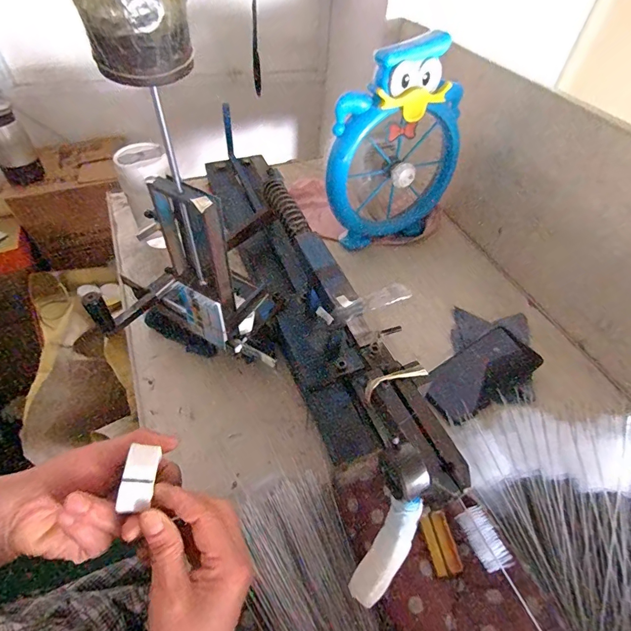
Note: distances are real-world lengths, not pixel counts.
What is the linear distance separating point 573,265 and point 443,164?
25.9 cm

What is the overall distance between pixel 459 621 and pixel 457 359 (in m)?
0.304

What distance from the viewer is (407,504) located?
0.998 ft

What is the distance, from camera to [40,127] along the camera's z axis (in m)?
1.041

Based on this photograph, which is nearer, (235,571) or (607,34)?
(235,571)

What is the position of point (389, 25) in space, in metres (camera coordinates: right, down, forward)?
(0.146, -0.574, 0.784)

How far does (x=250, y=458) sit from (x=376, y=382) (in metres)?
0.207

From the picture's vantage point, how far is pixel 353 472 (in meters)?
0.404

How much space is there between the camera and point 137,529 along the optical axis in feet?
0.877

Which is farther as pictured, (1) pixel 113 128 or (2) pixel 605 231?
(1) pixel 113 128

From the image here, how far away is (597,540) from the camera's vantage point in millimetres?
346

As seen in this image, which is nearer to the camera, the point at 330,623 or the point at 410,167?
the point at 330,623

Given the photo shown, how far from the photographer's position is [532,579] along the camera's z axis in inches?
13.37

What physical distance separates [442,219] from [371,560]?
0.608 meters

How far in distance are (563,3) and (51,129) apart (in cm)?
142.7

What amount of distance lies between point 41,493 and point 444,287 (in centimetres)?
57.5

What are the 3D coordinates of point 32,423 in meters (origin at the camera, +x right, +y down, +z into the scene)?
(-0.403, 0.153, 0.564)

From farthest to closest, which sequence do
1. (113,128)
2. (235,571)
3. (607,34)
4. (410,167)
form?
(607,34), (113,128), (410,167), (235,571)

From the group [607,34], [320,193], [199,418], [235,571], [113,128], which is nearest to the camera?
[235,571]

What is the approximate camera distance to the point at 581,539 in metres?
0.350

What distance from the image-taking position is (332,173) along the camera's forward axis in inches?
24.42

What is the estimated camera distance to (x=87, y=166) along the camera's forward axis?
1.005 meters

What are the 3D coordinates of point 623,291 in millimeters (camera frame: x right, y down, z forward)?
(401, -31, 516)
